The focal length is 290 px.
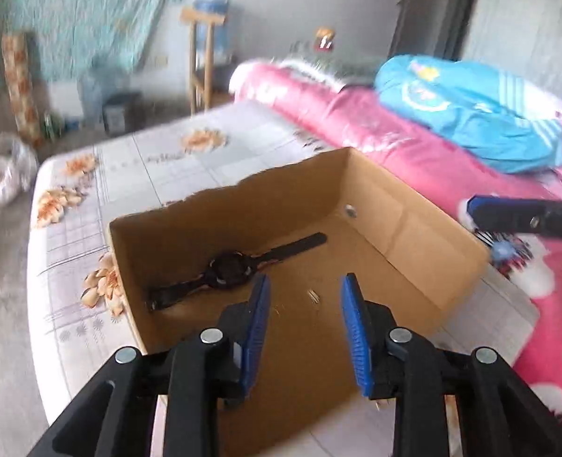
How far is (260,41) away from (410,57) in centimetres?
152.0

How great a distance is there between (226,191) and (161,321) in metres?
0.157

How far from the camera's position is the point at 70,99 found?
1.406 m

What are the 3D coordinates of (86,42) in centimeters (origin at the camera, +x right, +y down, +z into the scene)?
(-130.4, -115.5, 125.1)

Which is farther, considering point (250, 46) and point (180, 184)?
point (250, 46)

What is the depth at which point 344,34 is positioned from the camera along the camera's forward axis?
209.8cm

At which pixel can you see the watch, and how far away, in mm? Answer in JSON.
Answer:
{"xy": [229, 269], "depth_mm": 323}

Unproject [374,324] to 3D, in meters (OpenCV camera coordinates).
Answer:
(0.027, 0.029, 0.079)

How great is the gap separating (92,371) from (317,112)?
0.652 m

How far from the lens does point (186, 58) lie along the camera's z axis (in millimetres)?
1758

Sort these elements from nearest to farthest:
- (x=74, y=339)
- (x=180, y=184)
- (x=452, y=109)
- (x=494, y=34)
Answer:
(x=74, y=339) < (x=180, y=184) < (x=452, y=109) < (x=494, y=34)

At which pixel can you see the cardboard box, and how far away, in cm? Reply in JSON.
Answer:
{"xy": [422, 241], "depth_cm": 30.5}

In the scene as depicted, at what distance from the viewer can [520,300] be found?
291mm

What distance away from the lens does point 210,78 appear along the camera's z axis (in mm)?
929

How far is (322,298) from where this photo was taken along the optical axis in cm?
32.1

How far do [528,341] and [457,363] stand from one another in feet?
1.422

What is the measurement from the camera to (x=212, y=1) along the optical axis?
53.64 inches

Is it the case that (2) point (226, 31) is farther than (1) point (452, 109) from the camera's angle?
Yes

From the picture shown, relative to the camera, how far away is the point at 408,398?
48mm
